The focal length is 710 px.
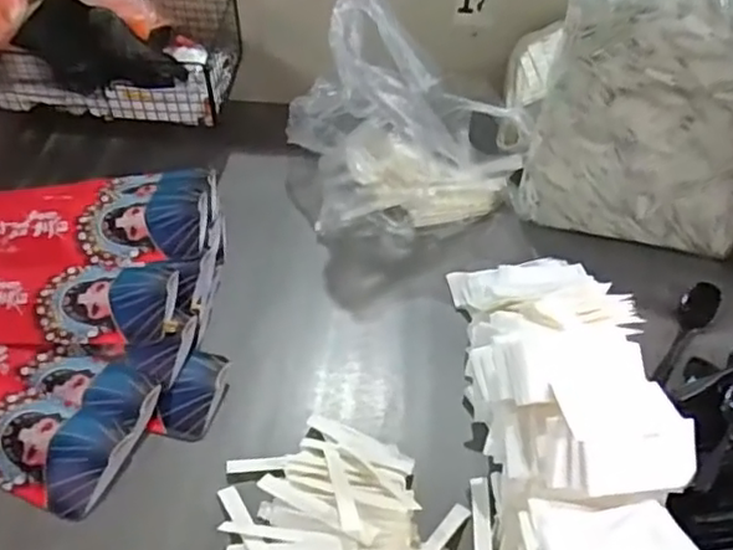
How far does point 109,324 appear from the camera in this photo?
601 millimetres

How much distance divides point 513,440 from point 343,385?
194 mm

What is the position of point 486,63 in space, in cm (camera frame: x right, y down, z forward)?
(14.8, -26.0, 87.1)

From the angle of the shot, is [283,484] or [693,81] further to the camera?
[693,81]

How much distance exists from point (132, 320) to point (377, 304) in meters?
0.227

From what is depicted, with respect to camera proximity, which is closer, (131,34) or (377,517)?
(377,517)

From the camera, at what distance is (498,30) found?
84.3cm

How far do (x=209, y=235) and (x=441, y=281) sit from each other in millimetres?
231

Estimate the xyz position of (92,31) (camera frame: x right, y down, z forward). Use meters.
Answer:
(-0.287, -0.255, 0.747)

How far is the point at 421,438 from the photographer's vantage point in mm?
596

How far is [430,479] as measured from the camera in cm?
56.4

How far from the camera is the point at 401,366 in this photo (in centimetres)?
64.9

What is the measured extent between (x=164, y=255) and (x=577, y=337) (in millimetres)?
367

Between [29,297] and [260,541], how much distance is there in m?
0.305

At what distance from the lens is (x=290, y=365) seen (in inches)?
25.25

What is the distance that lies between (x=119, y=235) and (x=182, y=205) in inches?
2.45

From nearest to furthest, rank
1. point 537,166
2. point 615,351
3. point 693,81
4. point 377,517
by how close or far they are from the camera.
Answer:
point 377,517, point 615,351, point 693,81, point 537,166

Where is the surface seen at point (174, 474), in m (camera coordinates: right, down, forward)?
(-0.147, 0.154, 0.545)

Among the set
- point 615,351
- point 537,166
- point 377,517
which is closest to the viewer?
point 377,517

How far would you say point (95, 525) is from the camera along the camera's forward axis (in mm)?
517

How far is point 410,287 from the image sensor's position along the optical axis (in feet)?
2.312

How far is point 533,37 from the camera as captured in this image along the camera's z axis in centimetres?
83.5

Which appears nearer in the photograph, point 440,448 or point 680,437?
point 680,437
